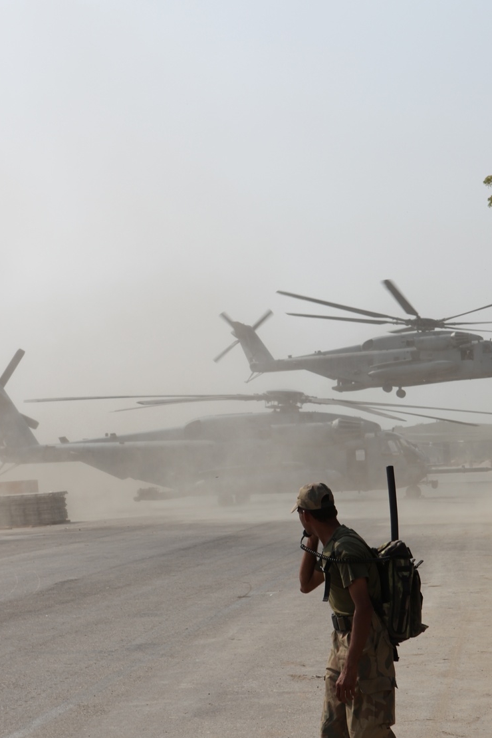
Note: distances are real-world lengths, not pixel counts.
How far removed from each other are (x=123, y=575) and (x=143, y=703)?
8890 mm

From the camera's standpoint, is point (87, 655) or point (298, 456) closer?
point (87, 655)

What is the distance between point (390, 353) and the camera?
1202 inches

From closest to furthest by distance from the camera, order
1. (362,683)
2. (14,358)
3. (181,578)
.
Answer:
(362,683)
(181,578)
(14,358)

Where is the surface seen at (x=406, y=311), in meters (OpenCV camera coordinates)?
(4.71, -1.68, 28.44)

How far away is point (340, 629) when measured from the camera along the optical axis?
443 cm

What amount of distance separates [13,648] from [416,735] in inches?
202

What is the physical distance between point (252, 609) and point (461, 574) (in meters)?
4.12

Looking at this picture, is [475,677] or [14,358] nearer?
[475,677]

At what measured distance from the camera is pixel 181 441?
3917cm

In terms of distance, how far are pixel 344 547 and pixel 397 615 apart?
404mm

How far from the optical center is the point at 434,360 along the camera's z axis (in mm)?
29964

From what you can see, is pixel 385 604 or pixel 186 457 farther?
pixel 186 457

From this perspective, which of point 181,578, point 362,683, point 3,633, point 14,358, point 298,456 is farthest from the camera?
point 14,358

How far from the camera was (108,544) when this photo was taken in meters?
22.7

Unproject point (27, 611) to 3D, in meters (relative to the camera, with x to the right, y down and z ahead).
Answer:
(-2.84, 3.15, 12.44)

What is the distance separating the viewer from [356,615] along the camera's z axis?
13.9 feet

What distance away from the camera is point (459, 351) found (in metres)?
29.8

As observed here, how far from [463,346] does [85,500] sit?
31.6m

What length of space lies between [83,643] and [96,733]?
140 inches

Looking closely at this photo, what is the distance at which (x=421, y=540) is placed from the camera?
806 inches

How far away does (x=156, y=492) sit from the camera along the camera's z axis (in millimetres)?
45400

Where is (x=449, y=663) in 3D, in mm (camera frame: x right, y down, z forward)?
(1754, 2539, 8205)
